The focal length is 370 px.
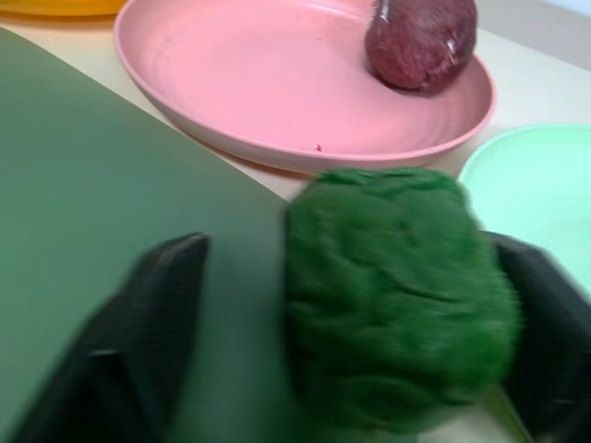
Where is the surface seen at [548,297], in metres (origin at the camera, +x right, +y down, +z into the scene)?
(0.047, 0.014, 0.066)

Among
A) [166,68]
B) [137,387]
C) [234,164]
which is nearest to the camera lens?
[137,387]

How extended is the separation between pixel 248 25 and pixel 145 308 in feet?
0.743

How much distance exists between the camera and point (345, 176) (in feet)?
0.263

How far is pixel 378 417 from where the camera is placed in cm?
6.5

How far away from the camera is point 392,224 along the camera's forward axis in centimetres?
6.8

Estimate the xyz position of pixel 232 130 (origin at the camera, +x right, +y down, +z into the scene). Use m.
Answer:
(-0.027, -0.041, 0.165)

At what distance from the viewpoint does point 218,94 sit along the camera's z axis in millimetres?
185

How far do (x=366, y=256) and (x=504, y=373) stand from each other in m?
0.042

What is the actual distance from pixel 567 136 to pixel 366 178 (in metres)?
0.157

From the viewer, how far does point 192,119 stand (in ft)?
0.459

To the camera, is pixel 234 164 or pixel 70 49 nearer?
pixel 234 164

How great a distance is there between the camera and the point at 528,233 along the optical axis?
14.4 centimetres

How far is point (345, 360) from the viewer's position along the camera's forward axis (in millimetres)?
62

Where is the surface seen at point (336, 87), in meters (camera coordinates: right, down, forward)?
(0.025, -0.076, 0.207)

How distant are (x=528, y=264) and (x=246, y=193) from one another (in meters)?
0.097

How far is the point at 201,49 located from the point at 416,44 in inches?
4.67

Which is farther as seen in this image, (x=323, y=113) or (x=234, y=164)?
(x=323, y=113)

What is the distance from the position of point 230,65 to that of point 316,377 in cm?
18.4

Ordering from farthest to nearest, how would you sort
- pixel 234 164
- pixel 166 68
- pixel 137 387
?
pixel 166 68, pixel 234 164, pixel 137 387

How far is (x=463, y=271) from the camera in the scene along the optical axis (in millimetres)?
64

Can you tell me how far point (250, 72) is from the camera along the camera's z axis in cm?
20.4

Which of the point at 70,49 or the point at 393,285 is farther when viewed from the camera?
the point at 70,49
